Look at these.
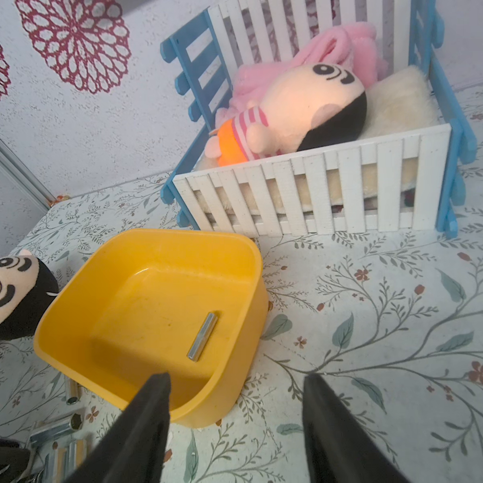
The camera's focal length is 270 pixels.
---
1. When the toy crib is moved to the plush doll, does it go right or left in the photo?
Left.
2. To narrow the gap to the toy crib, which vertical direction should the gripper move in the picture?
Up.
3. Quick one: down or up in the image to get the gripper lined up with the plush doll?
Up.
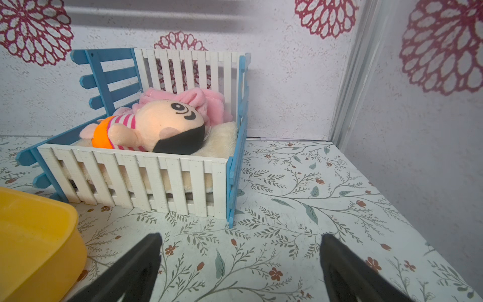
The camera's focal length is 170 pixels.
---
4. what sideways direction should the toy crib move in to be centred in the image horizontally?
Right.
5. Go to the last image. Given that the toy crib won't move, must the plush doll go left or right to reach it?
Left.
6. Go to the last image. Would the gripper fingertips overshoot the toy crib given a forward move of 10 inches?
Yes.
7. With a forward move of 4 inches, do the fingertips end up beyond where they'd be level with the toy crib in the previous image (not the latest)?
No.
